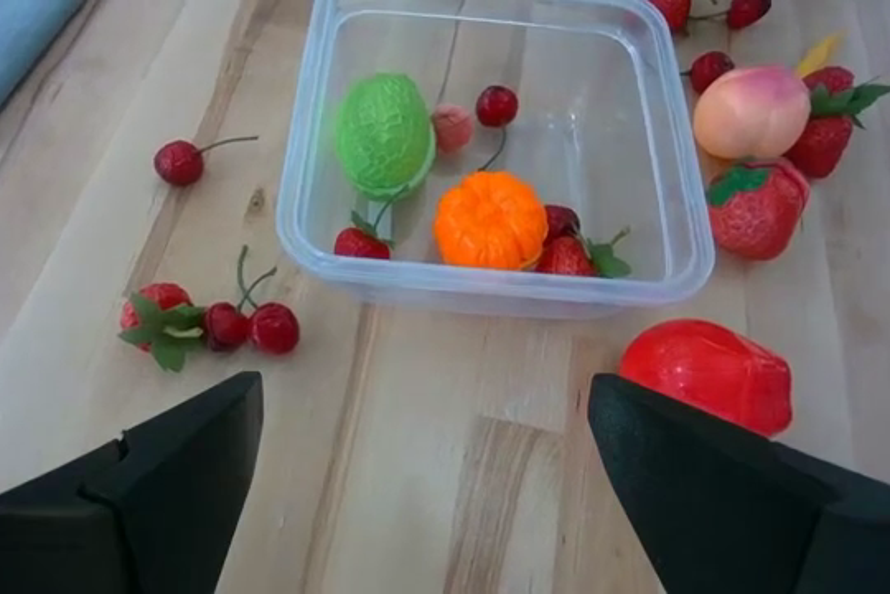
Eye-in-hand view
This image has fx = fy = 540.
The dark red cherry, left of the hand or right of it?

right

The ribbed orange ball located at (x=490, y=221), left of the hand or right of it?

right

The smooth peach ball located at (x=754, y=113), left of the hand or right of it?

right

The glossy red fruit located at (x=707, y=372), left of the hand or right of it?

right

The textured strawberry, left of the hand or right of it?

right

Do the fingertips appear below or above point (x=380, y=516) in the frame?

above

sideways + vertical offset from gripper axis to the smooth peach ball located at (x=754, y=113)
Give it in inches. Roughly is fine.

7 inches right, 2 inches up

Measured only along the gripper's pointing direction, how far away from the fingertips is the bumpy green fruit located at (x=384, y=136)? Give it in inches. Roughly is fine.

6 inches

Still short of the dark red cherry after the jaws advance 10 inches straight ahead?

no

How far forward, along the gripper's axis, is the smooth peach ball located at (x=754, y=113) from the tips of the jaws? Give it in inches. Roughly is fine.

8 inches

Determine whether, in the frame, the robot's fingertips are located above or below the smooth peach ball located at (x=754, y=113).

below

